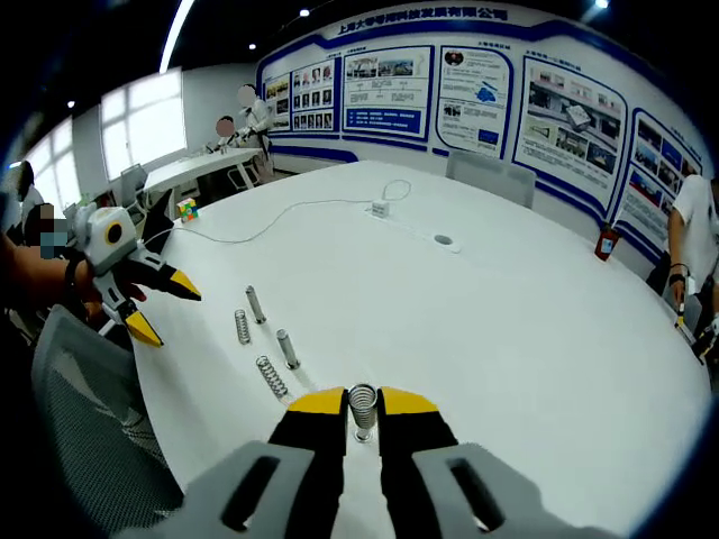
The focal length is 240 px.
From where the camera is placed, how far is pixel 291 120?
299.2 cm

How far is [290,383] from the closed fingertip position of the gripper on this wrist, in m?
0.143

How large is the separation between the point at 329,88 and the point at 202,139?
8.193 ft

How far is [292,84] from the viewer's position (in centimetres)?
253.6

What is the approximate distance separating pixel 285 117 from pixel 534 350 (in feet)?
13.592

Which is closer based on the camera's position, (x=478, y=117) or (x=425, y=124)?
(x=478, y=117)

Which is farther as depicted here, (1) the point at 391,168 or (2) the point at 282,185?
(1) the point at 391,168

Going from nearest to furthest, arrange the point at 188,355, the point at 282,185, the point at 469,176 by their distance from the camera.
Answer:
1. the point at 188,355
2. the point at 282,185
3. the point at 469,176

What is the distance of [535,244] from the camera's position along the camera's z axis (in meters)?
0.518

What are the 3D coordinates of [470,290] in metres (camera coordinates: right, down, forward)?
(0.173, 0.019, 0.360)

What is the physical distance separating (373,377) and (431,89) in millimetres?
2335

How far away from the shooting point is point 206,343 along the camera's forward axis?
0.257 metres

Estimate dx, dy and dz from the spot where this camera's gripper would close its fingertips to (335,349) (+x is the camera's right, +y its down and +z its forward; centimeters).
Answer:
(-3.7, 2.2, 14.3)

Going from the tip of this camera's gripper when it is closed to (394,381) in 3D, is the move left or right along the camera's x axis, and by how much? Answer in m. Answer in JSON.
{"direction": "right", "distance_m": 0.029}

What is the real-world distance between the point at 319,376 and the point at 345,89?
117.73 inches

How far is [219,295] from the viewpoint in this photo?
1.078 feet

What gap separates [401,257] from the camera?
42.4 cm

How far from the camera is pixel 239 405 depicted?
20.0 centimetres

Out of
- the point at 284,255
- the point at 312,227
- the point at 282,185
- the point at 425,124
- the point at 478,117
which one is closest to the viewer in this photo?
the point at 284,255

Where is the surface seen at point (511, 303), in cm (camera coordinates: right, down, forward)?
(24.4, 4.2, 33.6)

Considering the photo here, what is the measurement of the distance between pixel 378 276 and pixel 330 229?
18.5cm

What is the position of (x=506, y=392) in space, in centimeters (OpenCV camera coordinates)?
(16.6, 13.3, 21.8)

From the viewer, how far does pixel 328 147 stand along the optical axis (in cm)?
283.9

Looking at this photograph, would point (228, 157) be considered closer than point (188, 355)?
No

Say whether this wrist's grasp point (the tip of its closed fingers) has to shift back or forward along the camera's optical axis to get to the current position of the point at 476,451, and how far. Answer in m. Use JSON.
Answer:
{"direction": "back", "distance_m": 0.078}

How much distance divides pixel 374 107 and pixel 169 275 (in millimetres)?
2625

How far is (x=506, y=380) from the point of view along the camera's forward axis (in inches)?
9.08
